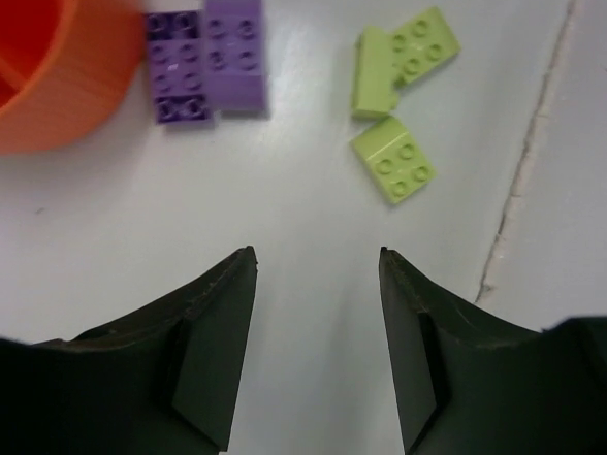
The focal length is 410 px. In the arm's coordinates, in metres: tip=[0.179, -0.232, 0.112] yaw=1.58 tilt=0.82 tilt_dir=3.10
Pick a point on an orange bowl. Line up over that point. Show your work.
Orange bowl: at (72, 36)
Going straight down, the gripper lands at: (312, 227)
Error right in the picture: about -0.096 m
Error up in the picture: about 0.087 m
Picture right, in the arm's axes = (cos(yaw), sin(yaw)) = (cos(1.58), sin(1.58)) = (-0.009, 1.000)
Picture up, in the arm's axes = (-sin(yaw), cos(yaw)) = (-1.000, -0.009)
Move = error right * picture right + error up * picture up = -0.096 * (-0.009, 1.000) + 0.087 * (-1.000, -0.009) = (-0.086, -0.097) m
New position = tip + move = (0.179, -0.232) + (-0.086, -0.097) = (0.093, -0.329) m
Length of the move = sqrt((-0.086)^2 + (-0.097)^2) = 0.130 m
Lined up before the move (within 0.02 m)? 0.130 >= 0.02, so no
